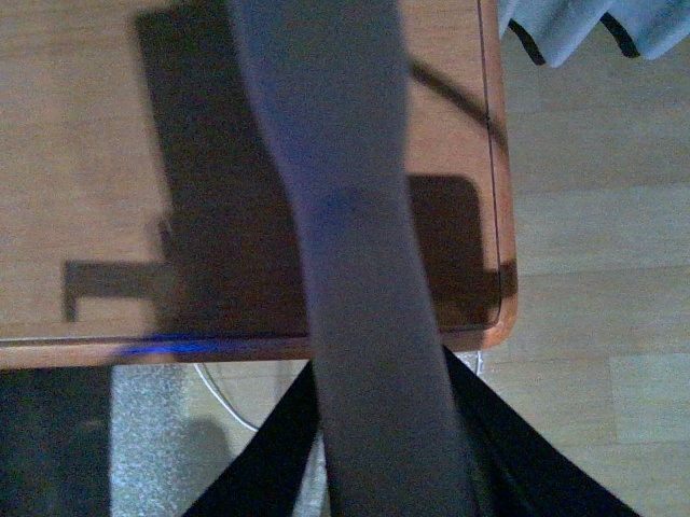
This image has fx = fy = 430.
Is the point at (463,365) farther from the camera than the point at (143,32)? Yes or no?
no
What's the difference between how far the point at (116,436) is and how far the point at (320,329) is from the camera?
23.0 inches
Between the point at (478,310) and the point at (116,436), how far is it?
27.8 inches
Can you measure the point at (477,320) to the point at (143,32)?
6.0 inches
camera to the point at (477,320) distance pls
5.6 inches
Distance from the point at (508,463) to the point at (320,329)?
1.5 inches
